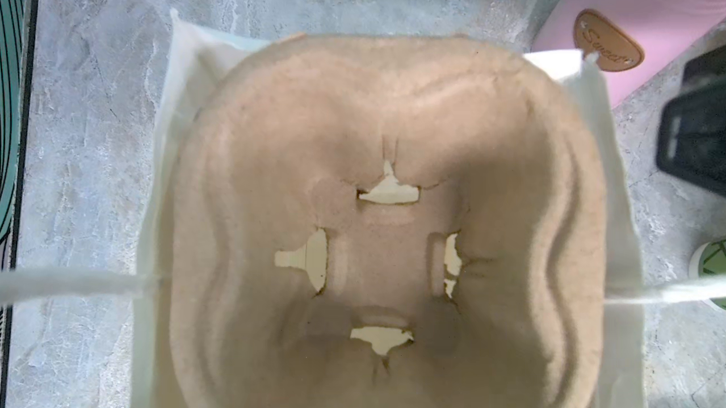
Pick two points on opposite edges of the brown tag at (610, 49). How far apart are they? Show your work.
Actual size: about 5.7 cm
Opposite edges: (575, 20), (634, 68)
Size in the image = sqrt((634 - 575)^2 + (68 - 20)^2) = 76 px
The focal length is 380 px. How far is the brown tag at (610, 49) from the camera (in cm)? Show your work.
Distance = focal length * actual size / size in the image = 380 * 5.7 / 76 = 28.5 cm
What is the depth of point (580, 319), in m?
0.087
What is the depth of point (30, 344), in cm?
34.9
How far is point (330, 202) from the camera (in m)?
0.126
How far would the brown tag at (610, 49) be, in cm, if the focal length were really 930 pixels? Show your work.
Distance = focal length * actual size / size in the image = 930 * 5.7 / 76 = 69.8 cm
